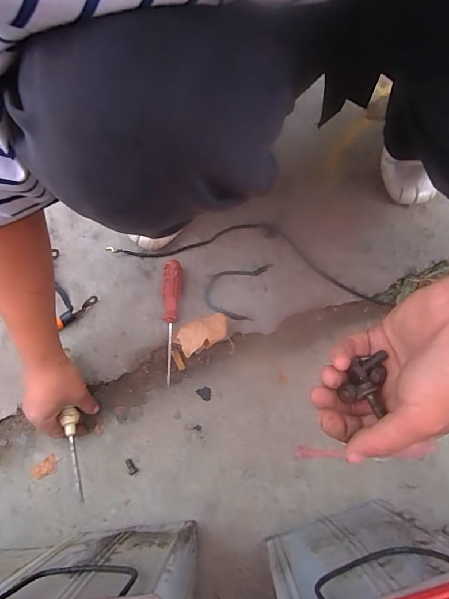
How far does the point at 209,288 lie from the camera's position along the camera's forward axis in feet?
1.86

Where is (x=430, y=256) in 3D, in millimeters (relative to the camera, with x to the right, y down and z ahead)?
(322, -68, 572)

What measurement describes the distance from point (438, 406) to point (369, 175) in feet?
1.64

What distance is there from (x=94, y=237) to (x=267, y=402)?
0.38 metres

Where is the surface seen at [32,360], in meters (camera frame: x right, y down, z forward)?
(-0.218, 0.069, 0.416)

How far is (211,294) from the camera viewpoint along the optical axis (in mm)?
564

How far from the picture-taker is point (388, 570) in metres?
0.30

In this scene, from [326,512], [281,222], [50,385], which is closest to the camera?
[50,385]

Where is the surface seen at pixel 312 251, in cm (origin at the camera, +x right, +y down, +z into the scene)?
(13.8, -7.4, 57.5)

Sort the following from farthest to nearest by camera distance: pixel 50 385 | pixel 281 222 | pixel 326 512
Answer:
pixel 281 222
pixel 326 512
pixel 50 385

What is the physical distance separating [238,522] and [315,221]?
17.63 inches

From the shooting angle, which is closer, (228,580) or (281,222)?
(228,580)

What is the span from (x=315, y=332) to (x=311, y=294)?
59 mm

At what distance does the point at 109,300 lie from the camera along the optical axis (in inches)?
22.59

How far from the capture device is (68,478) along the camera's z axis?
1.662 feet

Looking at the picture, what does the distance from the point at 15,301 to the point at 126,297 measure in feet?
0.65

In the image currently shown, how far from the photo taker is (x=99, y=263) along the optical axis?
0.58 meters

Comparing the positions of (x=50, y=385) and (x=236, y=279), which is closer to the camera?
(x=50, y=385)

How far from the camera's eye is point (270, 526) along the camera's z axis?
18.78 inches

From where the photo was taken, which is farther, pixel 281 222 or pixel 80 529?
pixel 281 222

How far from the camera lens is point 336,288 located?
0.56 metres

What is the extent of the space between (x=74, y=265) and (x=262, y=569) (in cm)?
50.5

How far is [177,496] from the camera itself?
491mm
